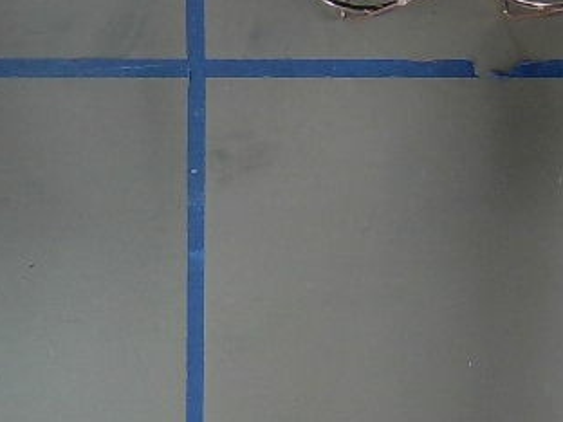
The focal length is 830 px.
**How far back from the lens is the surface at x=401, y=347?
a. 10.2 cm b. 49.3 cm c. 22.4 cm d. 108.2 cm**
b

**Determine the distance from the surface at x=49, y=71 to the surface at x=401, y=347.
a. 25.4 cm b. 12.5 cm**
a

**What's the distance to the surface at x=397, y=314 from the camera position?
a. 75.2 cm b. 48.9 cm**
b

**Guess how far the surface at x=554, y=67 is from the lens.
a. 47.6 cm b. 97.9 cm c. 201.4 cm**
a

**the camera and the surface at x=49, y=71 less than 20 cm apart?
a. Yes b. No**
b

**How far back from the lens is the surface at x=484, y=6?
a. 46.7 cm b. 82.0 cm**
a

**How far apart, point to point, are the surface at x=397, y=314 and the surface at x=226, y=74?
a. 8.9 cm b. 32.5 cm c. 17.0 cm d. 62.3 cm**
c

**is the surface at x=329, y=397 further away than 100 cm from cam
a. No b. Yes**
a

